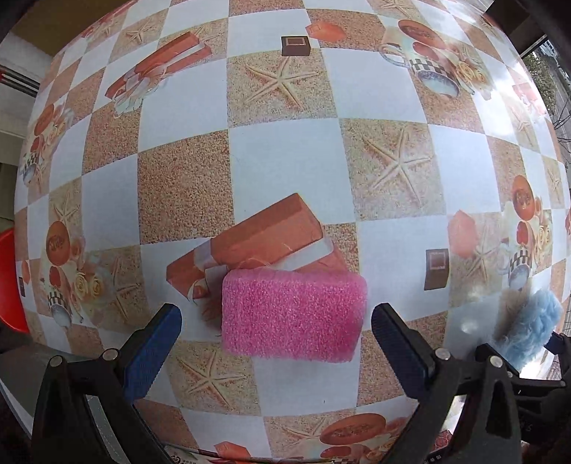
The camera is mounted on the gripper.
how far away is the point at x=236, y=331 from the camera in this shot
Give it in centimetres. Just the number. 10.1
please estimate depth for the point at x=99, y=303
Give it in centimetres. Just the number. 12.5
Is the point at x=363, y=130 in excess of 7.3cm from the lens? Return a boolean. true
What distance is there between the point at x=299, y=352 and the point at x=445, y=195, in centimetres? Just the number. 13.0
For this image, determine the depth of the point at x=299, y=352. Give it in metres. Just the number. 0.100
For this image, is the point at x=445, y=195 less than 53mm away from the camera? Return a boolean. false
